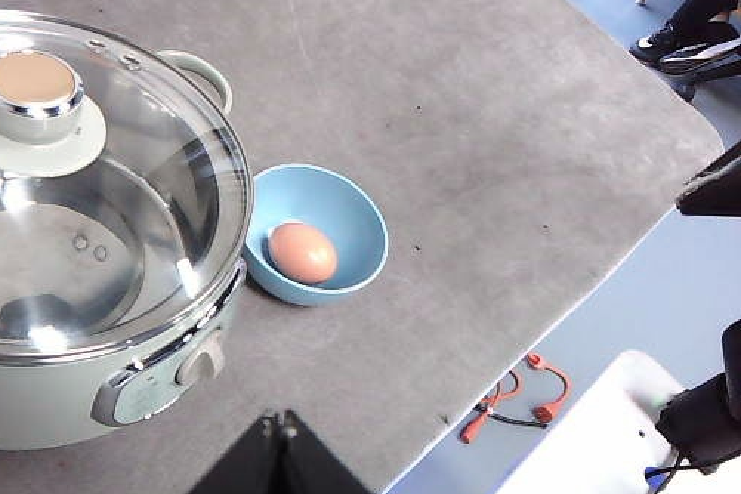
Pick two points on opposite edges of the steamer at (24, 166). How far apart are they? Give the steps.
Physical span ≈ 26.1 cm
Endpoints: (24, 11), (24, 448)
Span in pixels = 448 − 11 = 437 px
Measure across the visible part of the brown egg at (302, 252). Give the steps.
Physical span ≈ 5.8 cm
Endpoints: (276, 226), (328, 278)
Span in pixels = √((328 − 276)² + (278 − 226)²) = 74 px
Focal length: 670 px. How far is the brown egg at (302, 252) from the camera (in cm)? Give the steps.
Depth = focal length × physical span / span in pixels = 670 × 5.8 / 74 = 52.5 cm
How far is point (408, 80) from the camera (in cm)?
71.5
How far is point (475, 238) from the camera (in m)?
0.616
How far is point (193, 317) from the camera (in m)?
0.353
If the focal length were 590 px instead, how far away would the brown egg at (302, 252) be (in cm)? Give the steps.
Depth = focal length × physical span / span in pixels = 590 × 5.8 / 74 = 46.2 cm
